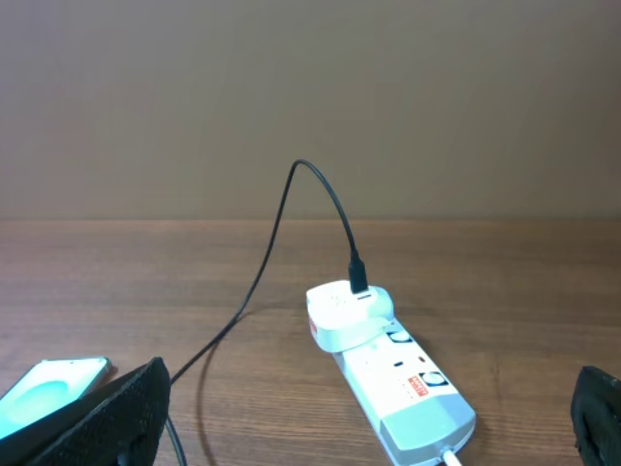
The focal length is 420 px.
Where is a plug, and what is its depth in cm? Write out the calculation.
Position in the image: (351, 316)
Edge pixels: (310, 325), (390, 298)
Size in the image = sqrt((390 - 310)^2 + (325 - 298)^2) = 84 px
Physical size ≈ 7.0 cm
Distance from the camera = focal length * physical size / size in the image = 420 * 7.0 / 84 = 35.0 cm
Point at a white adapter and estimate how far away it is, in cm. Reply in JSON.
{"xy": [419, 413], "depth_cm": 28.4}
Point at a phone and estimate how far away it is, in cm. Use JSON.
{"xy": [57, 381], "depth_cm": 34.8}
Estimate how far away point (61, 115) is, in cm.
62.8
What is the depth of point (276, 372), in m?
0.360
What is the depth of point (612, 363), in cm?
35.2
